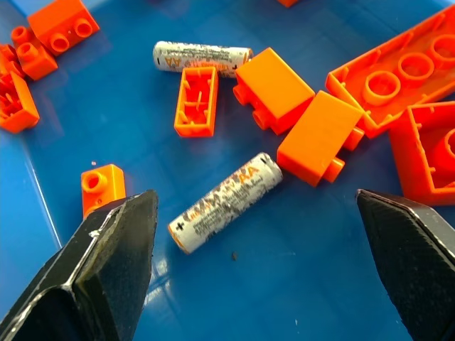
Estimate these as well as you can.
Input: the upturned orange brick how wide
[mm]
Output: 17 mm.
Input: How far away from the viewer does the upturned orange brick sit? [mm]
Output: 127 mm.
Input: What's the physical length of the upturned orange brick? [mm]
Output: 33 mm.
